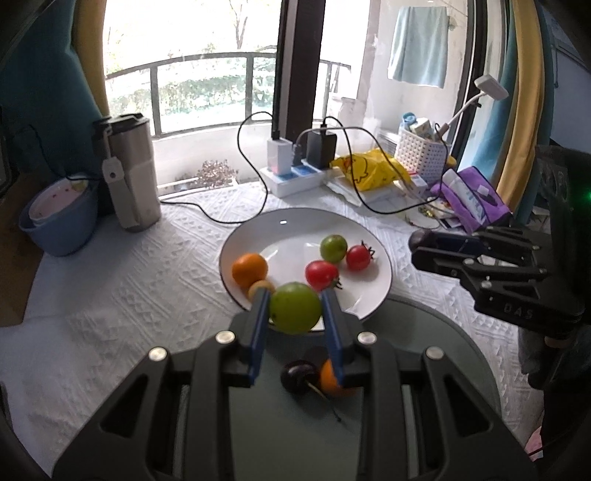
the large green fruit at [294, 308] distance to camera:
0.109 m.
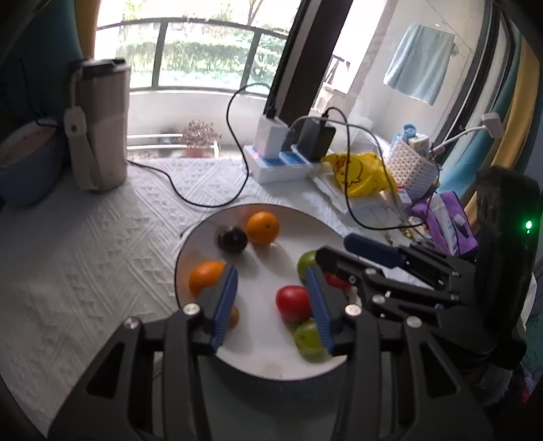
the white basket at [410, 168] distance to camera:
0.329 m.
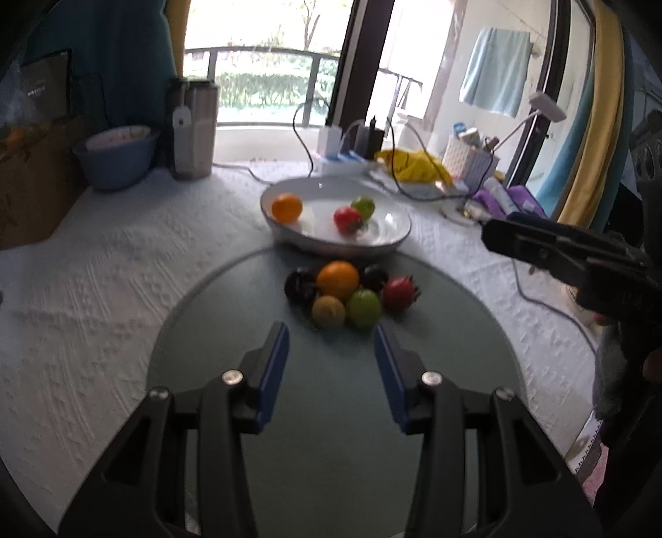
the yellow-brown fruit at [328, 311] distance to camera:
0.179 m.
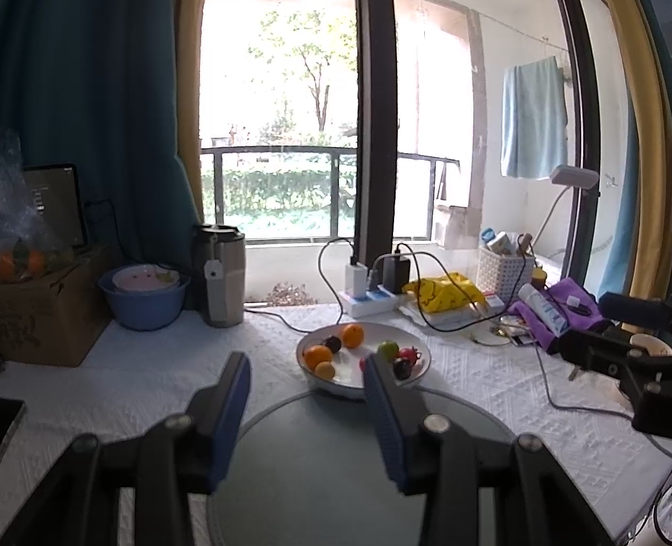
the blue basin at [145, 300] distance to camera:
0.424 m.
